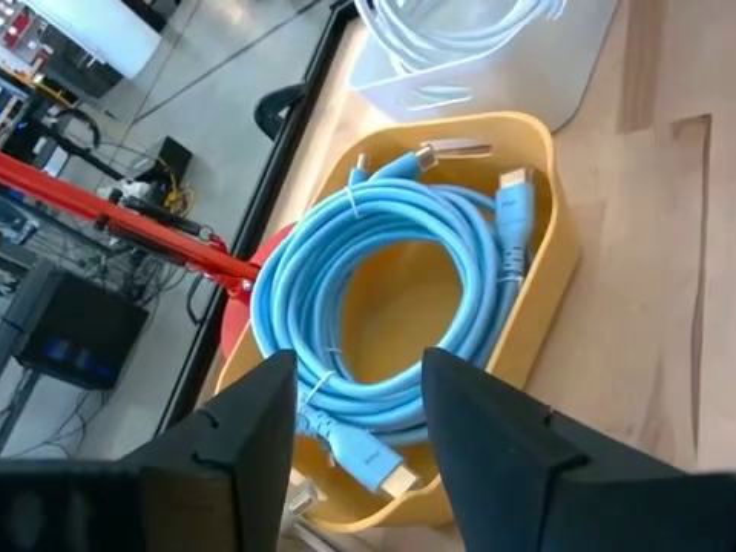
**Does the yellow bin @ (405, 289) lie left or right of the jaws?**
right

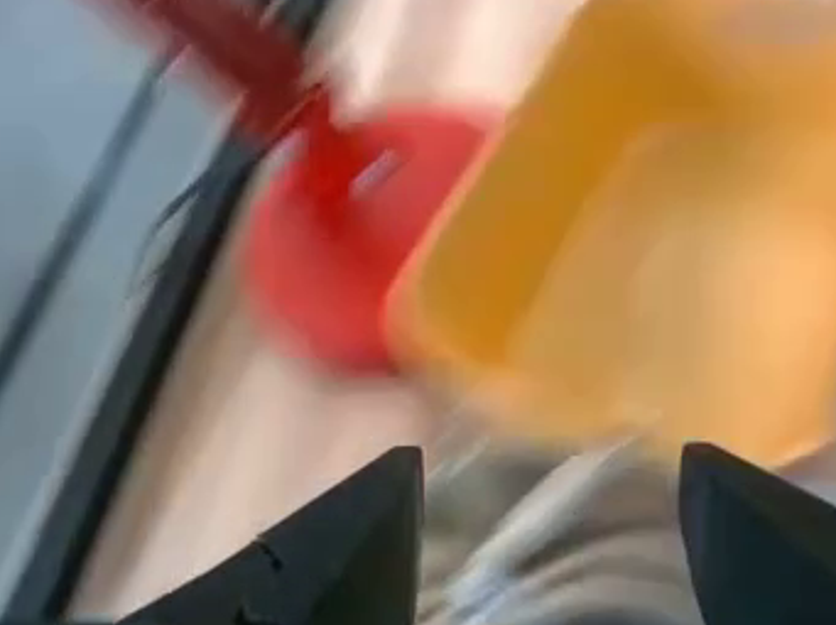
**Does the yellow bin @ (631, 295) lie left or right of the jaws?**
right

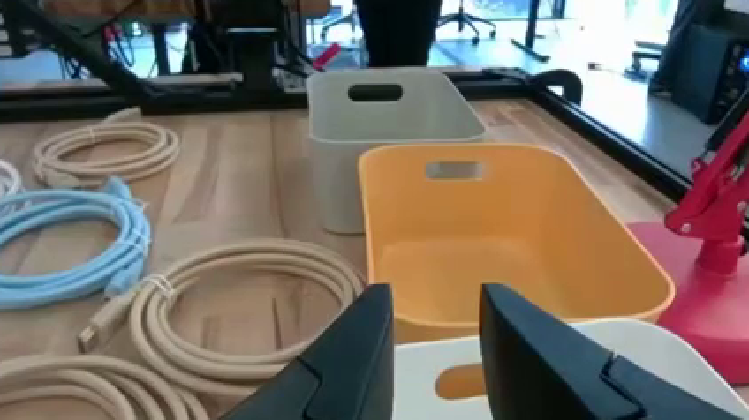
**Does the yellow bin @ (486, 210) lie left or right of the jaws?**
right

